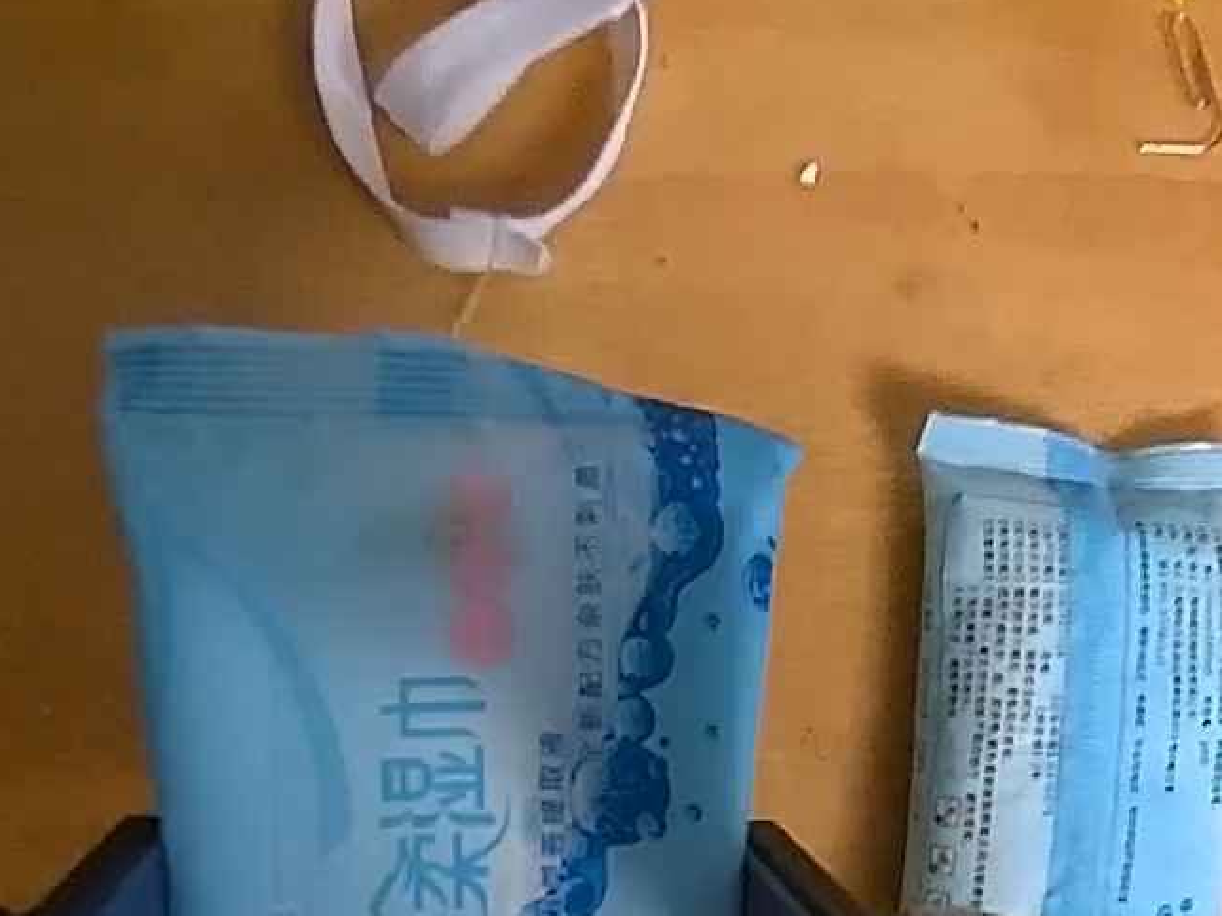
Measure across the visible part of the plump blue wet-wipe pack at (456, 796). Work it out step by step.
Actual span ~ 5.6 cm
Opposite edges: (152, 792), (749, 801)
Apparent span = sqrt((749 - 152)**2 + (801 - 792)**2) = 597 px
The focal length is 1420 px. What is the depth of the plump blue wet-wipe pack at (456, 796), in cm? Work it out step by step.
Distance from the camera = focal length * actual span / apparent span = 1420 * 5.6 / 597 = 13.3 cm
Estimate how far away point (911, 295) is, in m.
0.256
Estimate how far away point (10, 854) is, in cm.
25.4
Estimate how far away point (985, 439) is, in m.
0.241
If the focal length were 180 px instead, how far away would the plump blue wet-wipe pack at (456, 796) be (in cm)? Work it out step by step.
Distance from the camera = focal length * actual span / apparent span = 180 * 5.6 / 597 = 1.7 cm
